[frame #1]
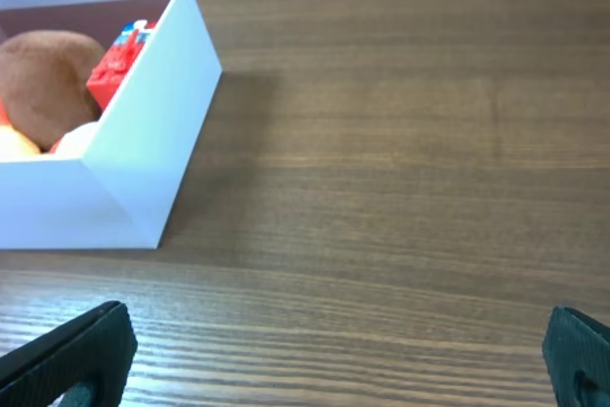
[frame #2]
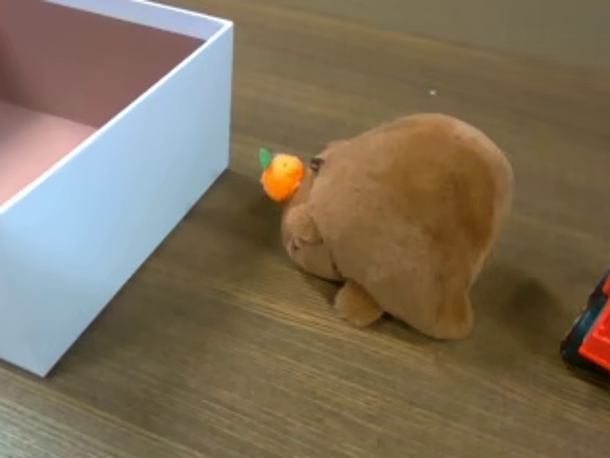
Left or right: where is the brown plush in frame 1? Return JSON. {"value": "left"}
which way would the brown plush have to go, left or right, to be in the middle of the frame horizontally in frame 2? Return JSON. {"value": "left"}
